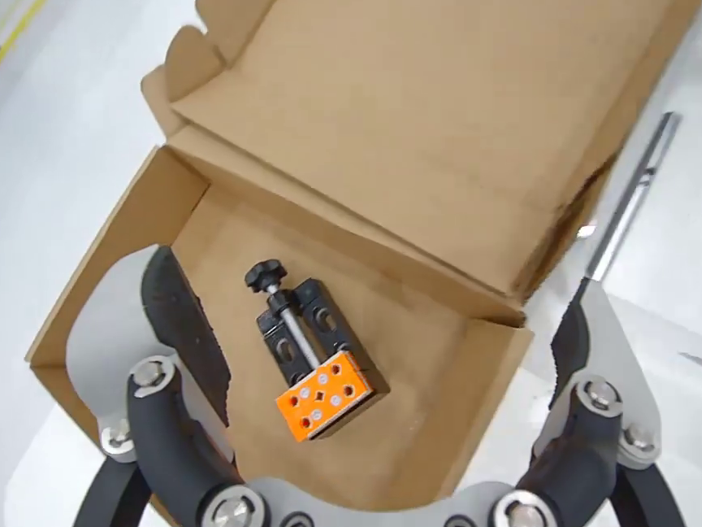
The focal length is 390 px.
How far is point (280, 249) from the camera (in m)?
0.339
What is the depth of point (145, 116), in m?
1.416
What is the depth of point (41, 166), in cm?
150.7
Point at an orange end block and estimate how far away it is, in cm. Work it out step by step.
Pixel: (336, 385)
Opposite edges: (287, 421), (359, 370)
Size in the image = √((359 − 287)² + (421 − 370)²) = 88 px
Physical size ≈ 5.8 cm
Depth = focal length × physical size ÷ size in the image = 390 × 5.8 ÷ 88 = 25.7 cm
